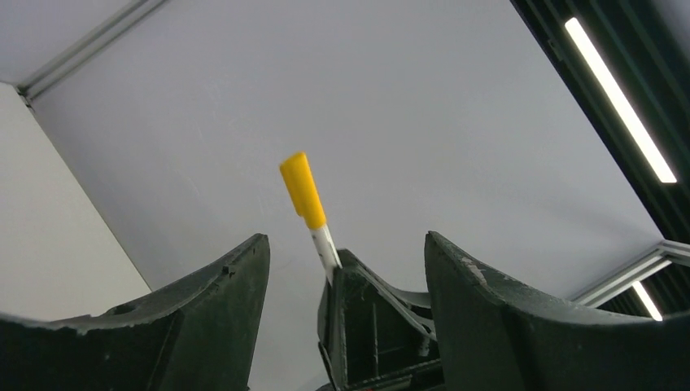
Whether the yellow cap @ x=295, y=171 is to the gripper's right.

No.

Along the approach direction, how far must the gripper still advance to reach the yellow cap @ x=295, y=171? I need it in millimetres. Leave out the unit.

34

